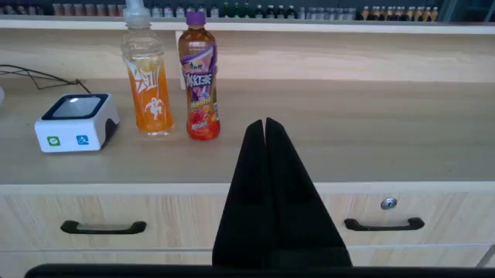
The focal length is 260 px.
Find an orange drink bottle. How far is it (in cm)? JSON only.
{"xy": [147, 78], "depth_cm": 42.0}
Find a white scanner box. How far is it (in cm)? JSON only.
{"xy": [76, 122], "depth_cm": 41.2}
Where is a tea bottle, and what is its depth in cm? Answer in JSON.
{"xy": [199, 78], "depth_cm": 40.4}
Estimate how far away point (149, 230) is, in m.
0.414
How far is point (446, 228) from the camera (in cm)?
46.8
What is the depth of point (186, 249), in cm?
44.4
